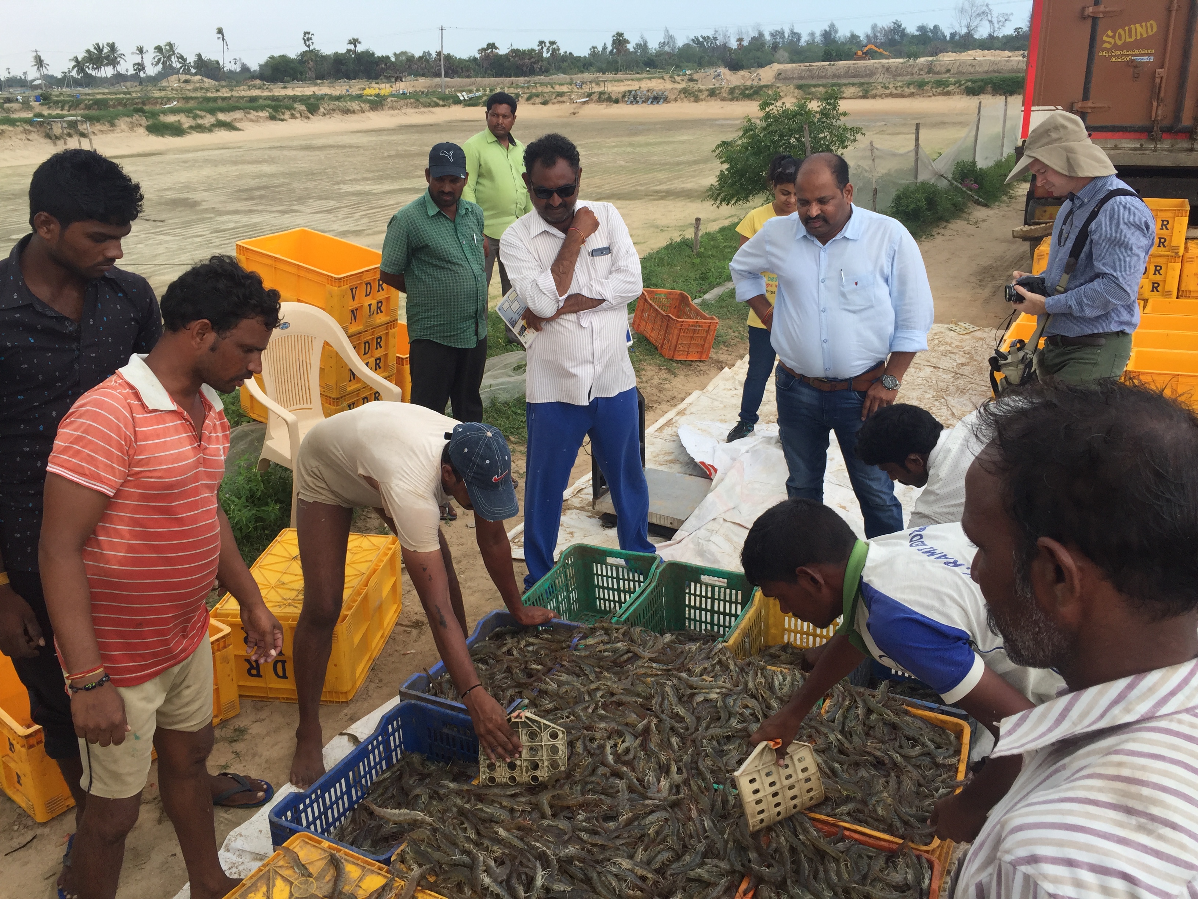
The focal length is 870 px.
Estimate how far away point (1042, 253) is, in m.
8.375
